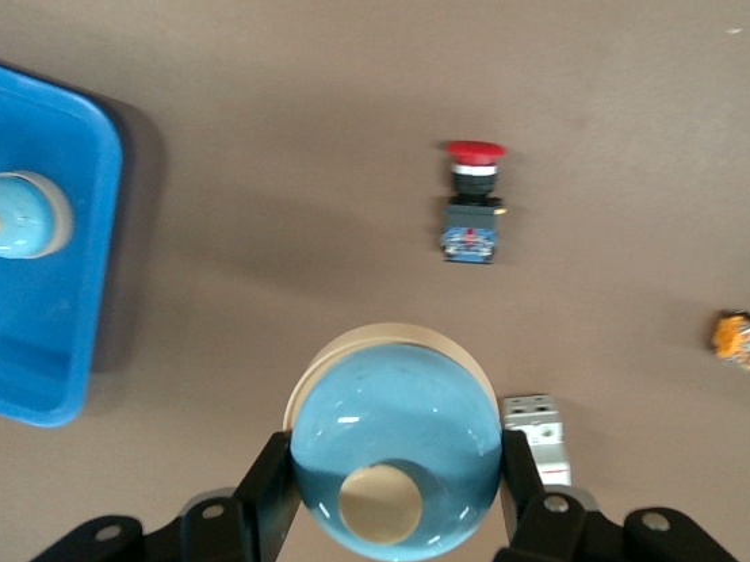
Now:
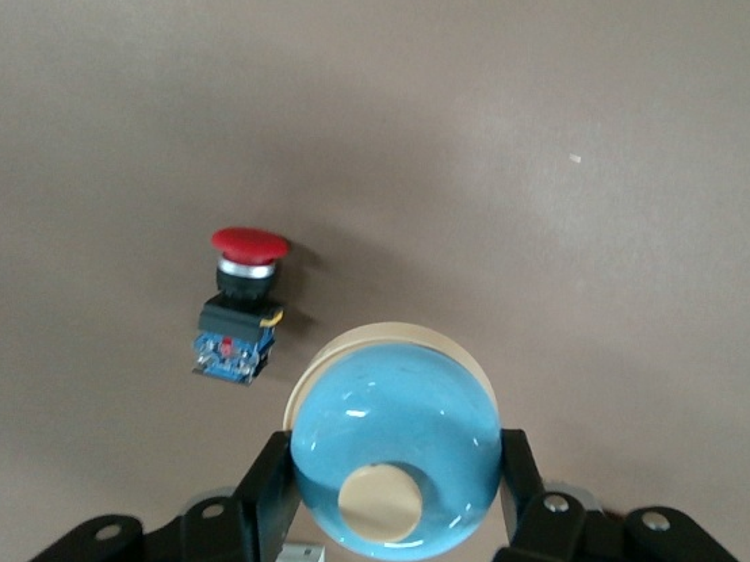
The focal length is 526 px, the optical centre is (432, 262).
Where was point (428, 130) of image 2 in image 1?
[605, 31]
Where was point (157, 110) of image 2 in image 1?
[377, 56]
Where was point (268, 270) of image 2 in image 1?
[495, 168]
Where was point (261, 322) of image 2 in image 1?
[494, 212]
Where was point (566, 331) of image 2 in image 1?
[738, 181]
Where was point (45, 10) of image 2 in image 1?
out of view
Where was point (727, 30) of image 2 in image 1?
out of view
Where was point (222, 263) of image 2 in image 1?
[457, 169]
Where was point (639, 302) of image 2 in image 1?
out of view
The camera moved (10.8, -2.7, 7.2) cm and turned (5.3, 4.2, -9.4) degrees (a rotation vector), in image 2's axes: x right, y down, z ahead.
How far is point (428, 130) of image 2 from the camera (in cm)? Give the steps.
Match in image 1: (605, 31)
Lens distortion: small
With the camera's turn undone = (605, 31) rotated by (-5.3, -4.2, 9.4) degrees = (588, 117)
Disparity in x = 588 - 428 = 160 px
Pixels from centre = 588 - 432 = 156 px
Depth = (focal length * move right - pixels from centre * move ahead) / disparity = (526 * 10.8 - 156 * 7.2) / 160 = (5680.8 - 1123.2) / 160 = 4557.6 / 160 = 28.5 cm
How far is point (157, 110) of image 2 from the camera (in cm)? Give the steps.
Match in image 1: (377, 56)
Lens distortion: small
With the camera's turn undone = (377, 56) rotated by (-5.3, -4.2, 9.4) degrees = (370, 100)
Disparity in x = 370 - 157 = 213 px
Pixels from centre = 370 - 432 = -62 px
Depth = (focal length * move right - pixels from centre * move ahead) / disparity = (526 * 10.8 - (-62) * 7.2) / 213 = (5680.8 - (-446.4)) / 213 = 6127.2 / 213 = 28.8 cm
